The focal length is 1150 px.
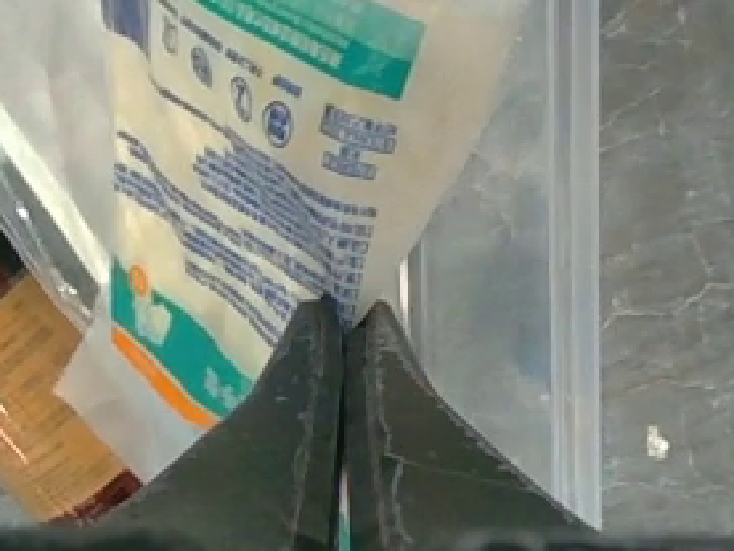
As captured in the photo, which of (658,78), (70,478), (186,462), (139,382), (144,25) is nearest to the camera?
(186,462)

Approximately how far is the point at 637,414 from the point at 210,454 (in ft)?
0.84

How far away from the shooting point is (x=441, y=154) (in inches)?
5.21

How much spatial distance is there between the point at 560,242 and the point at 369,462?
97 mm

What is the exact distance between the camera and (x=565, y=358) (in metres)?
0.19

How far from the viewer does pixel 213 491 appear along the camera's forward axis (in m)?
0.09

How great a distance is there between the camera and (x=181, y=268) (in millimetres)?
174

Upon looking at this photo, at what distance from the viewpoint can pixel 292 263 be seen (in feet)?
0.49

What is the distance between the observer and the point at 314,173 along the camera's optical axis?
0.456ft

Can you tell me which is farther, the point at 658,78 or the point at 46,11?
the point at 658,78

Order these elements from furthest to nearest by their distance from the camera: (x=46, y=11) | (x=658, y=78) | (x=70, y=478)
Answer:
1. (x=658, y=78)
2. (x=70, y=478)
3. (x=46, y=11)

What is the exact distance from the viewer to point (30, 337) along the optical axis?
256 mm

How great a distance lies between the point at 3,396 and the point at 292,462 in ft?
0.59

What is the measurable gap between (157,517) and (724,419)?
0.28 metres

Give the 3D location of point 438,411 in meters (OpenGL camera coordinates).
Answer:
(0.006, -0.012, -0.104)

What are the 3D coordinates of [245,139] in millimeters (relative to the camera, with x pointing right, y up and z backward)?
(-16, 18, -147)

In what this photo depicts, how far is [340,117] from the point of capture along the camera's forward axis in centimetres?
13.3

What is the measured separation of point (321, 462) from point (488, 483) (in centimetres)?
1.4

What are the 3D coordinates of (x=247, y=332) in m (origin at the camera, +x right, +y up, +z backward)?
(-0.017, -0.008, -0.165)

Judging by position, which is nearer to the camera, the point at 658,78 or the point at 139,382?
the point at 139,382

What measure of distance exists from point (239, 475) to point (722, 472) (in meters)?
0.28

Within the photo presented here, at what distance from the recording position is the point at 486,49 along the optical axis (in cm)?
12.5

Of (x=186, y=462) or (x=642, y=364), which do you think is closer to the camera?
(x=186, y=462)
